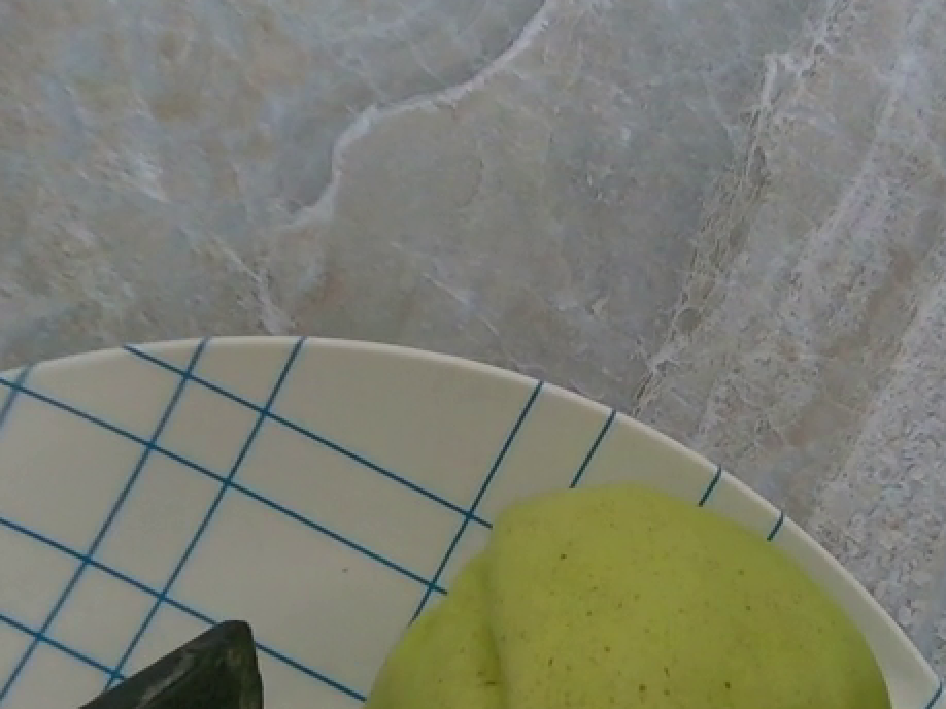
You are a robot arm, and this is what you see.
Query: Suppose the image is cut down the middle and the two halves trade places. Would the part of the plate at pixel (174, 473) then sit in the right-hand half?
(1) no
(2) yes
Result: 2
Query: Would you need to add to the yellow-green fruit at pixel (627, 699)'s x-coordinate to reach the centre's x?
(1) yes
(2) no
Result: 2
